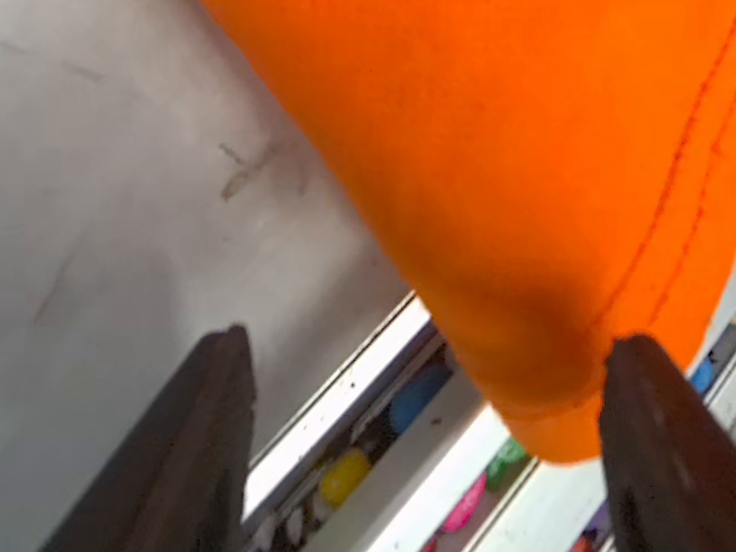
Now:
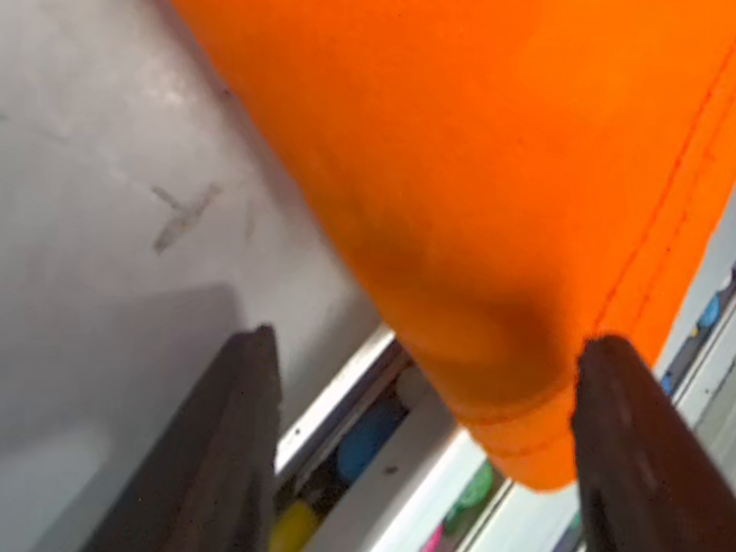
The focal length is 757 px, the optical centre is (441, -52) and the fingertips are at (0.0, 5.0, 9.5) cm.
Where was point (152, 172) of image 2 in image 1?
[219, 130]
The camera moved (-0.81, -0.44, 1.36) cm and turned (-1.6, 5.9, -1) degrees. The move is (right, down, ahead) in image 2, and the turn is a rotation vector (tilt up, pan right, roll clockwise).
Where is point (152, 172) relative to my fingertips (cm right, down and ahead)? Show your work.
Match in image 1: (219, 130)
Lens distortion: small
With the camera's turn undone = (219, 130) rotated by (1.6, -5.9, 1) degrees = (130, 109)
Shift in y = 109 − 172 = -63 px
Pixels from centre = 109 − (-52) = 161 px
Depth = (focal length × move down − pixels from centre × move ahead) / shift = (757 × (-0.44) − 161 × 1.36) / (-63) = (-333.08 − 218.96) / (-63) = -552.04 / (-63) = 8.8 cm
Right of the camera ≈ -3.3 cm
Down from the camera ≈ 2.4 cm
Offset = (right, down, depth) − fingertips = (-3.3, 2.4, 8.8) − (0.0, 5.0, 9.5) = (-3.3, -2.6, -0.7) cm
If I closed now, would that point be between the fingertips? no
